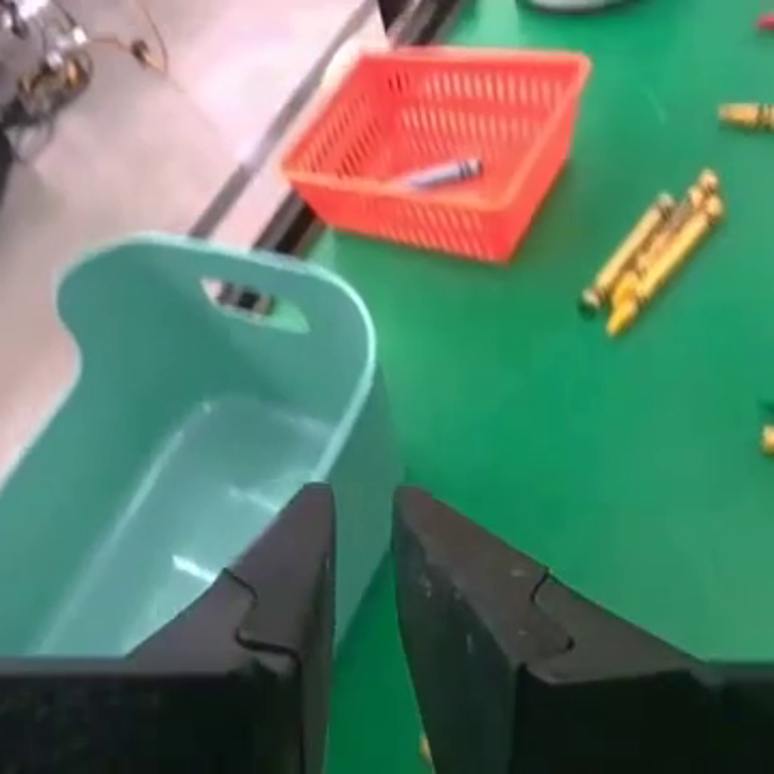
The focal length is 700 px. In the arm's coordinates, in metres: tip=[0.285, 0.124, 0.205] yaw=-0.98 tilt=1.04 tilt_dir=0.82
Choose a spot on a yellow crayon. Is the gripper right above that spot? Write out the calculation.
Yellow crayon: pixel (755, 117)
Going straight down, the gripper lands at: (527, 750)
Gap right in the picture ≈ 0.178 m
Gap up in the picture ≈ 0.291 m
Picture right, in the arm's axes = (cos(yaw), sin(yaw)) = (cos(-0.98), sin(-0.98)) = (0.557, -0.830)
Picture up, in the arm's axes = (-sin(yaw), cos(yaw)) = (0.830, 0.557)
Move = gap right * picture right + gap up * picture up = 0.178 * (0.557, -0.830) + 0.291 * (0.830, 0.557) = (0.341, 0.014) m
New position = tip + move = (0.285, 0.124) + (0.341, 0.014) = (0.626, 0.138) m
Length of the move = sqrt(0.341^2 + 0.014^2) = 0.341 m
Lined up (within 0.02 m)? 0.341 >= 0.02, so no
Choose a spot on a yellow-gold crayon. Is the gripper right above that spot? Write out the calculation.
Yellow-gold crayon: pixel (635, 244)
Going straight down, the gripper lands at: (527, 750)
Gap right in the picture ≈ 0.099 m
Gap up in the picture ≈ 0.225 m
Picture right, in the arm's axes = (cos(yaw), sin(yaw)) = (cos(-0.98), sin(-0.98)) = (0.557, -0.830)
Picture up, in the arm's axes = (-sin(yaw), cos(yaw)) = (0.830, 0.557)
Move = gap right * picture right + gap up * picture up = 0.099 * (0.557, -0.830) + 0.225 * (0.830, 0.557) = (0.242, 0.043) m
New position = tip + move = (0.285, 0.124) + (0.242, 0.043) = (0.527, 0.167) m
Length of the move = sqrt(0.242^2 + 0.043^2) = 0.246 m
Lined up (within 0.02 m)? 0.246 >= 0.02, so no
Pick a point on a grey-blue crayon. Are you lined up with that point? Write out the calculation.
Grey-blue crayon: pixel (459, 170)
Going straight down, the gripper lands at: (527, 750)
Gap right in the picture ≈ 0.022 m (as if seen from straight overhead; perspective puts the point's pixel left of the landing spot)
Gap up in the picture ≈ 0.316 m
Picture right, in the arm's axes = (cos(yaw), sin(yaw)) = (cos(-0.98), sin(-0.98)) = (0.557, -0.830)
Picture up, in the arm's axes = (-sin(yaw), cos(yaw)) = (0.830, 0.557)
Move = gap right * picture right + gap up * picture up = 0.022 * (0.557, -0.830) + 0.316 * (0.830, 0.557) = (0.275, 0.158) m
New position = tip + move = (0.285, 0.124) + (0.275, 0.158) = (0.560, 0.282) m
Length of the move = sqrt(0.275^2 + 0.158^2) = 0.317 m
Lined up (within 0.02 m)? 0.317 >= 0.02, so no
